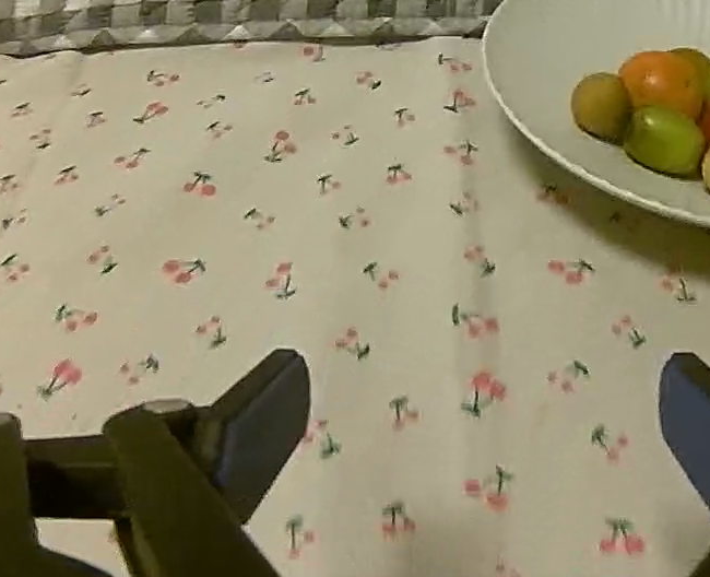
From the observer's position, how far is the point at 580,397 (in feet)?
0.88

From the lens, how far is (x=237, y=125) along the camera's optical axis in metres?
0.37

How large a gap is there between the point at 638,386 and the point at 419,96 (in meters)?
0.18

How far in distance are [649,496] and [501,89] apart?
0.17 m

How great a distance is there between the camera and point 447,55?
0.39m

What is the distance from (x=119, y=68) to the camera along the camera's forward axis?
40.8cm

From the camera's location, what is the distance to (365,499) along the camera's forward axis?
0.25m

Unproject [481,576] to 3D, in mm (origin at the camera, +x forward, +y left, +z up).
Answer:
(226, -34, -85)

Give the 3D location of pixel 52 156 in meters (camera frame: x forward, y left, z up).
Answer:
(0.365, 0.145, 0.058)

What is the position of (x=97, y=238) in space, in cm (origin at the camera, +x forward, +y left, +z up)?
(32.8, 10.8, 1.8)

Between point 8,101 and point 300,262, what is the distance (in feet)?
0.67

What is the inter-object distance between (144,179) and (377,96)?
4.60 inches

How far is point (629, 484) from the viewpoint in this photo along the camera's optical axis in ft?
0.80

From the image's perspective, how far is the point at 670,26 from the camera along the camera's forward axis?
0.39m

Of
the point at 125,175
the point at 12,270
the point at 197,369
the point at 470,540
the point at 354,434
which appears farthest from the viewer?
the point at 125,175

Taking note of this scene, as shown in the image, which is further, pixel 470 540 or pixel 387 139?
pixel 387 139

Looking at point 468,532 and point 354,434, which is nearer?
point 468,532

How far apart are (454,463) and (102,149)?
224 millimetres

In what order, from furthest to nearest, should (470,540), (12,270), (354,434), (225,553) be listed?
1. (12,270)
2. (354,434)
3. (470,540)
4. (225,553)

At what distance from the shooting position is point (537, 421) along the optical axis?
0.26 m

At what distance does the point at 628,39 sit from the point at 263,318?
236 mm

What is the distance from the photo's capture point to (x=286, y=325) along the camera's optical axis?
11.59 inches

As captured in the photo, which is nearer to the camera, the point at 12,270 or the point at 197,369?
the point at 197,369
